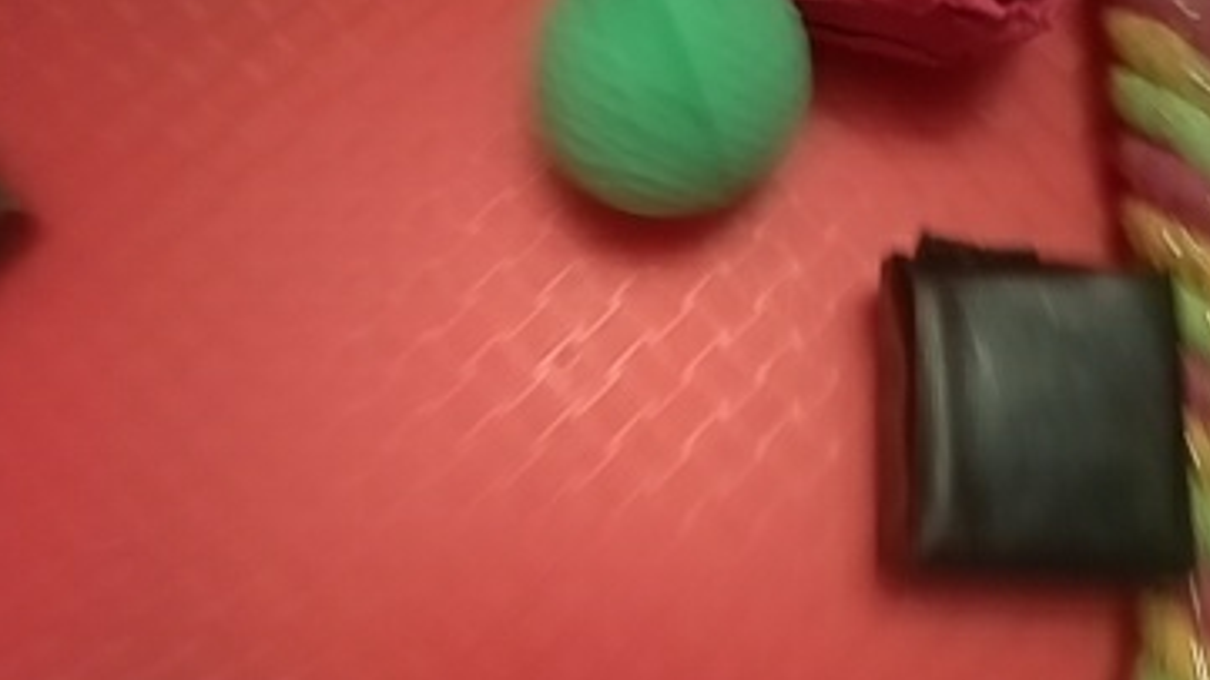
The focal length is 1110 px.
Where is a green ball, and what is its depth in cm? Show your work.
Location: (675, 61)
Edge pixels: (537, 72), (809, 72)
Span in the image = 809 - 537 = 272 px
True span ≈ 4.1 cm
Distance from the camera = focal length · true span / span in the image = 1110 · 4.1 / 272 = 16.7 cm
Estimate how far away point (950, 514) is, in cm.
16.1
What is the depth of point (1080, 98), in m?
0.188
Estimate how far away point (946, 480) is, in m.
0.161
